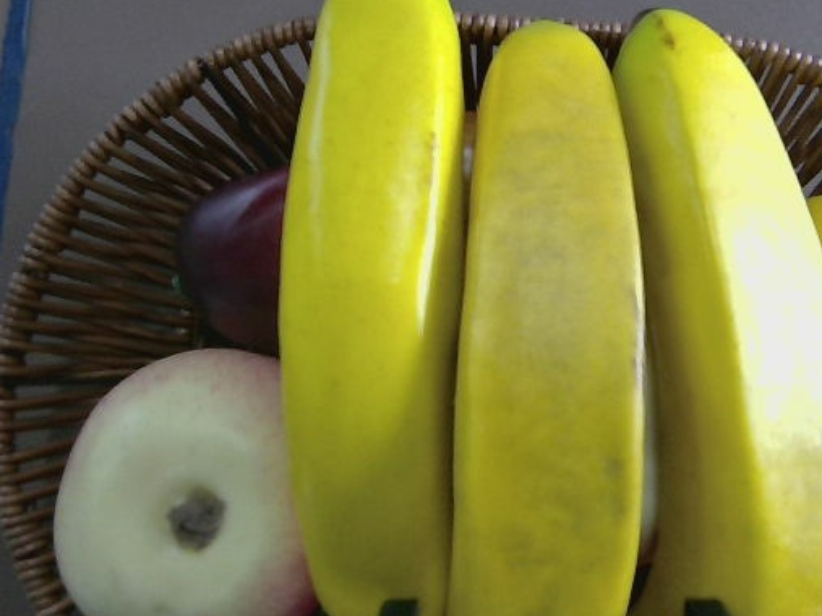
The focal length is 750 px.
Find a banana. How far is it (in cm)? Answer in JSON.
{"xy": [370, 295], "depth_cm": 15.1}
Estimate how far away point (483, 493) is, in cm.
14.0
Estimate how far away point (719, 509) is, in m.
0.14
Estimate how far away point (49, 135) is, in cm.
27.1
